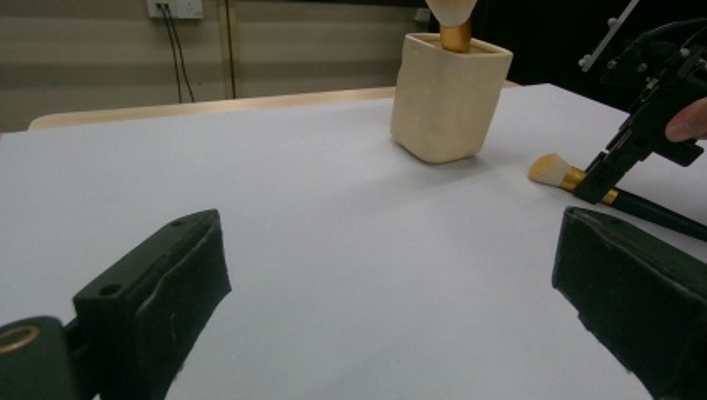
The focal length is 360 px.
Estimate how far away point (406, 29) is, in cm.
175.6
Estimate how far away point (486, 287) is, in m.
0.232
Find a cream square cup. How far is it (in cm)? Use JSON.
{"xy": [451, 82], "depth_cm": 31.1}
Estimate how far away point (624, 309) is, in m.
0.073
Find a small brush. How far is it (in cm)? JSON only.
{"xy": [552, 172], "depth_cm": 35.1}
